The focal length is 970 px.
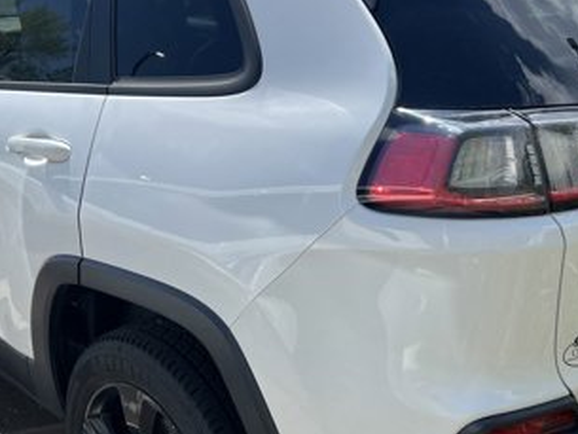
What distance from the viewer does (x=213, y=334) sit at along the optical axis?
6.74 feet

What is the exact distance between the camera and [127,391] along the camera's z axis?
2410 mm

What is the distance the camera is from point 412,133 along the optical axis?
180 cm

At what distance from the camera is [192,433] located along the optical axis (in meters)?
2.18

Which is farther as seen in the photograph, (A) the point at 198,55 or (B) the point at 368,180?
(A) the point at 198,55

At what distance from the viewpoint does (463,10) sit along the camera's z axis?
1917 mm

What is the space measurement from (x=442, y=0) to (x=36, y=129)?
3.86 ft

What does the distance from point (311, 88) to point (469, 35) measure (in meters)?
0.33

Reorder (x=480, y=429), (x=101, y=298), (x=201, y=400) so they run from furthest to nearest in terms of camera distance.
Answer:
(x=101, y=298), (x=201, y=400), (x=480, y=429)

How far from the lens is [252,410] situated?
2026mm

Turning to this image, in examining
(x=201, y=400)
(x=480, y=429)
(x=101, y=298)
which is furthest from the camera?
(x=101, y=298)

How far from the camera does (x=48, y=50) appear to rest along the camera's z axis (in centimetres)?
273

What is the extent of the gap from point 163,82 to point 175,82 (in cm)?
4

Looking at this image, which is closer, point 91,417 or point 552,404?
point 552,404

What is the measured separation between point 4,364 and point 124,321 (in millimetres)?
573

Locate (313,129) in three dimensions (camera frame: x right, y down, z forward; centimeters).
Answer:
(5, -17, 192)

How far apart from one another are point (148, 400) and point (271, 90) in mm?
824

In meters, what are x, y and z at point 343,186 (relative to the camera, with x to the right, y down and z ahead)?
(0.10, -0.06, 1.83)

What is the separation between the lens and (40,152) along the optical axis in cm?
253

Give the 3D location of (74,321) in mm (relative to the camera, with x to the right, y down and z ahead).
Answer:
(-606, 295, 2763)

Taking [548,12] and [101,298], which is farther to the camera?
[101,298]

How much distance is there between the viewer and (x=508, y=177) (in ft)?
5.76

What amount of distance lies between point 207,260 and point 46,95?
845 mm
